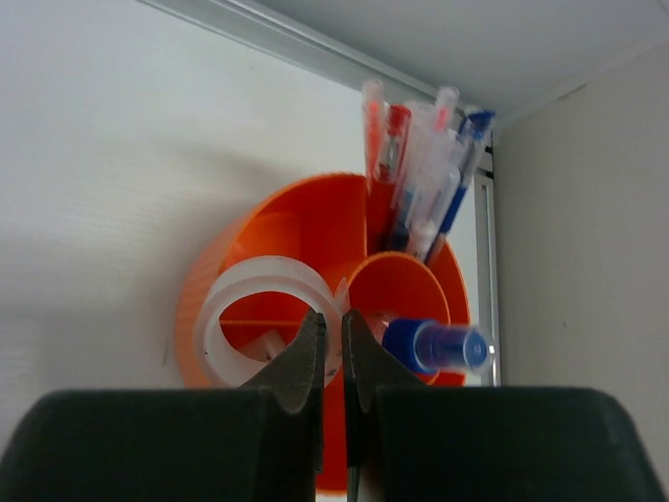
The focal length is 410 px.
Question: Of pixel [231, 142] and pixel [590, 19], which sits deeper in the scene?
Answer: Pixel [590, 19].

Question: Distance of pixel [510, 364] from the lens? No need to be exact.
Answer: 0.45 metres.

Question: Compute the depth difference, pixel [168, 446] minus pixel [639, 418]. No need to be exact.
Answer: -0.32 metres.

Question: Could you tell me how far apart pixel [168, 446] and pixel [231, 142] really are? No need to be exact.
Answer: 0.26 metres.

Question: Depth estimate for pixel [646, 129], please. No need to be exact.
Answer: 0.37 metres.

